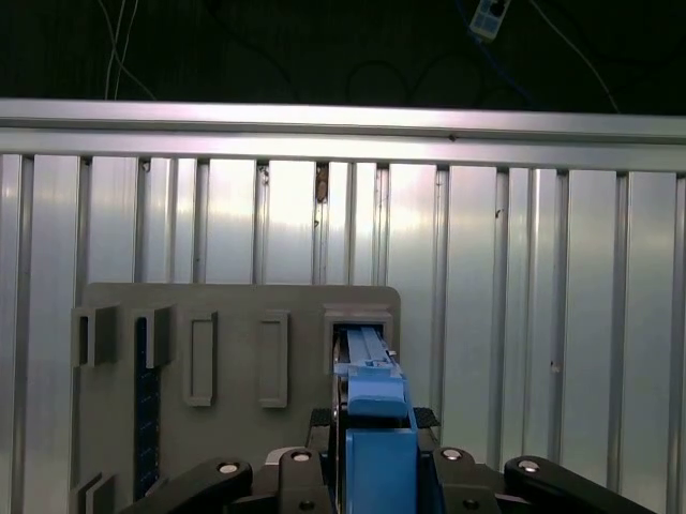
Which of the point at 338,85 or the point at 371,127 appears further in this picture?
the point at 338,85

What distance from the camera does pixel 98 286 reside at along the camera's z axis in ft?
0.90

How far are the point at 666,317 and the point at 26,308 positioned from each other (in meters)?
0.43

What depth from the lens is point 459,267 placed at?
0.923 feet

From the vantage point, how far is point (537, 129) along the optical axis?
10.96 inches

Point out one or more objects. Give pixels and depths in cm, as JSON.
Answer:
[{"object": "ribbed desk", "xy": [536, 320], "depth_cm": 28.0}, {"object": "tray", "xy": [236, 320], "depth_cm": 27.2}, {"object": "disk", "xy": [370, 369], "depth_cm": 14.6}]

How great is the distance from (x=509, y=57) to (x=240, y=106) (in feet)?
3.47

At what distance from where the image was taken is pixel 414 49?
1.10m

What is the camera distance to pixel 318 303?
0.892ft

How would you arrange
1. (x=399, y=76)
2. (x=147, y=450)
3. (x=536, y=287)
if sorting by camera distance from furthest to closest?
(x=399, y=76)
(x=536, y=287)
(x=147, y=450)

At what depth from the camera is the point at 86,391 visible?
275mm

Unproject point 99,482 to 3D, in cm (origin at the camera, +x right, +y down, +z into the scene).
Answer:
(-15.2, 13.8, 26.4)

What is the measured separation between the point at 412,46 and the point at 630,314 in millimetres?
1018

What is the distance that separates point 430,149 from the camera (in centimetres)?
28.1

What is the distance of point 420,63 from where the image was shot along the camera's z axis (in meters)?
1.10

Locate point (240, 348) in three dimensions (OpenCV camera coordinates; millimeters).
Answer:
(-64, 55, 271)

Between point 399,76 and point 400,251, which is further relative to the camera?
point 399,76

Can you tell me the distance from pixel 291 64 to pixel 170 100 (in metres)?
0.33
